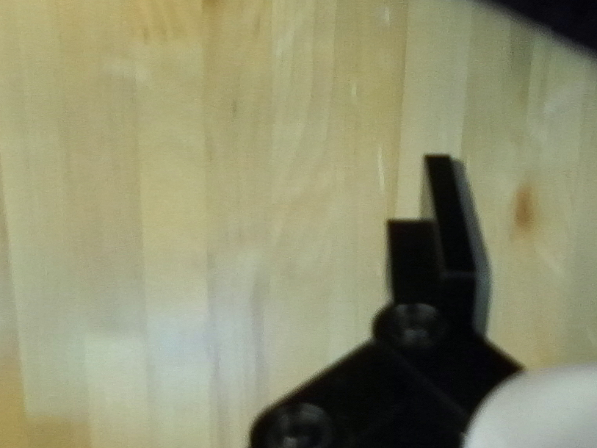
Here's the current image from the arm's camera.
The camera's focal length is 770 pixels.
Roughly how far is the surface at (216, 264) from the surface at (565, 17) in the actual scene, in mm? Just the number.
185
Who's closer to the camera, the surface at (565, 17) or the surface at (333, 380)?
surface at (333, 380)
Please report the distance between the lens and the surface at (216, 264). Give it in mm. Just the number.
355
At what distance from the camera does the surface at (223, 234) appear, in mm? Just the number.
350
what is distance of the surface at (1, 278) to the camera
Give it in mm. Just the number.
352
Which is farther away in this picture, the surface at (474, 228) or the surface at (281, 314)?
surface at (281, 314)
